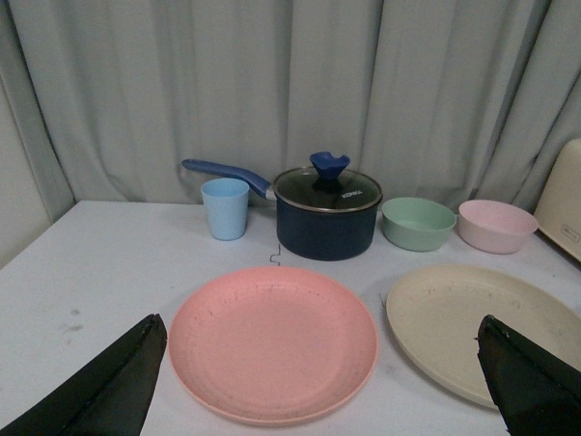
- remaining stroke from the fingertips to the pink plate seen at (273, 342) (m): 0.24
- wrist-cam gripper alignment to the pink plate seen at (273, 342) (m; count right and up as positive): -0.01, -0.25
